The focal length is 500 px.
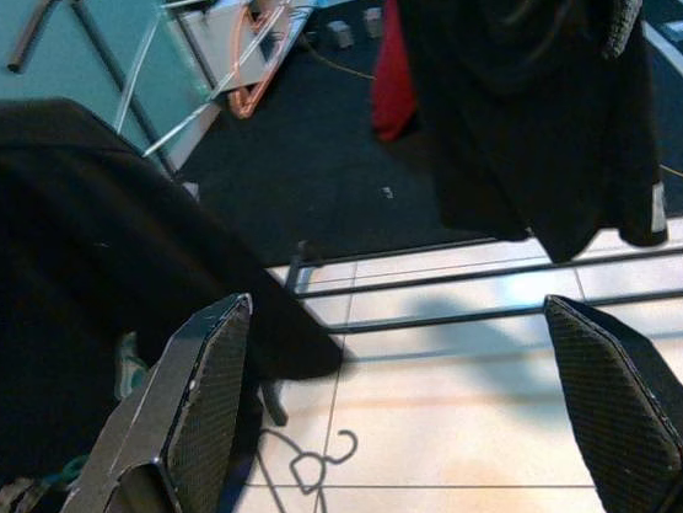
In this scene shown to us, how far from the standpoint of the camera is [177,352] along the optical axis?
0.09 meters

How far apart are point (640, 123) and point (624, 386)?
0.59 metres

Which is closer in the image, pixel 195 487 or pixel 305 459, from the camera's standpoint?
pixel 195 487

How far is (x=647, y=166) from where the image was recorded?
587 mm

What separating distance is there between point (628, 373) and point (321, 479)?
0.92 metres

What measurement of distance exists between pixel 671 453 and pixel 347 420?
94.9 cm

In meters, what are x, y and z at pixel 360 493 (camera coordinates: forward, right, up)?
(0.878, 0.034, -0.415)

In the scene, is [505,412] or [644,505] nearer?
[644,505]

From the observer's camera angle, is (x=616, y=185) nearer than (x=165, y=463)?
No

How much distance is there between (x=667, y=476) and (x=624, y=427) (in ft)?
0.04

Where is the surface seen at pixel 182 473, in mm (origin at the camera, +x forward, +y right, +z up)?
(72, -23, -31)

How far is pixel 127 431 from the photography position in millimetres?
76

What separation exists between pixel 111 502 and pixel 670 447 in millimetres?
75

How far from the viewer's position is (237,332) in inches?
3.95

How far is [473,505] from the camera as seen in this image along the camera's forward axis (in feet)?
2.66

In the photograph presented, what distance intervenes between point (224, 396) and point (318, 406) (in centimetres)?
96.4

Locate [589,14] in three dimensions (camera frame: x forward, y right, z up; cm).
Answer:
(50.5, 26.1, 25.6)

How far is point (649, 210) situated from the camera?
61.7 centimetres

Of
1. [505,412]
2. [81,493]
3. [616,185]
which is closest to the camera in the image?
[81,493]

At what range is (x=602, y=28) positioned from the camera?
0.51 m

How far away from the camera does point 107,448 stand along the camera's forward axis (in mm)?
74

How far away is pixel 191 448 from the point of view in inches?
2.96

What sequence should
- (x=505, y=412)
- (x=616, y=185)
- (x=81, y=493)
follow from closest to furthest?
1. (x=81, y=493)
2. (x=616, y=185)
3. (x=505, y=412)
